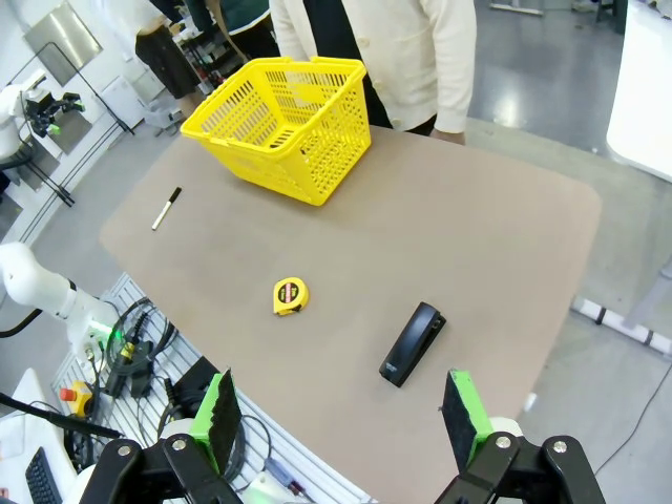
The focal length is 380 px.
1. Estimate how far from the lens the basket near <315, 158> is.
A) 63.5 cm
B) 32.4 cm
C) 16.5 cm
A
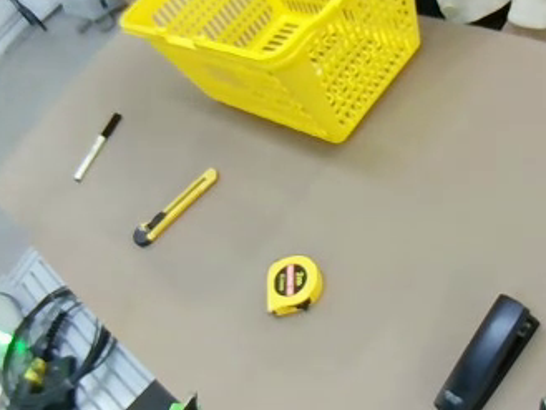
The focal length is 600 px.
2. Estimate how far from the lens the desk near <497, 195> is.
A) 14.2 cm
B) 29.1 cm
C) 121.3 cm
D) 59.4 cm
D
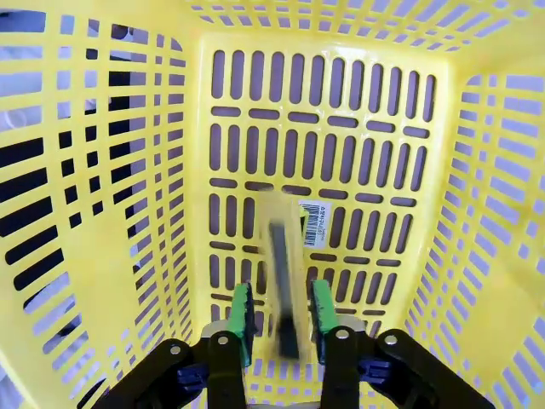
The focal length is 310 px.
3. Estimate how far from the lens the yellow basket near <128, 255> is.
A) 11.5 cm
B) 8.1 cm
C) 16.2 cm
C
